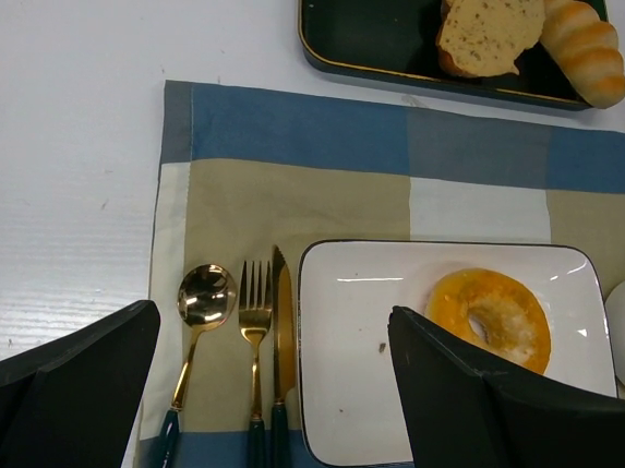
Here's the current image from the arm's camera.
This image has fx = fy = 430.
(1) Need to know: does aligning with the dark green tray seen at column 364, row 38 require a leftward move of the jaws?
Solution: no
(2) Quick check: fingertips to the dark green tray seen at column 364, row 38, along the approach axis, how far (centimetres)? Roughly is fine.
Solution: 31 cm
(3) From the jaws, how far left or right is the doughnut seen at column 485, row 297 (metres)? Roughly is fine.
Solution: right: 0.15 m
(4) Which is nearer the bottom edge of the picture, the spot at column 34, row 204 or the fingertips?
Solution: the fingertips
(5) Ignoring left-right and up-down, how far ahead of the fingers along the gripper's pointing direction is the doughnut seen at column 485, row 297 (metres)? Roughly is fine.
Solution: 0.10 m
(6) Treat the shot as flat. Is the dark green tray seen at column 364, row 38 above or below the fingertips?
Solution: above
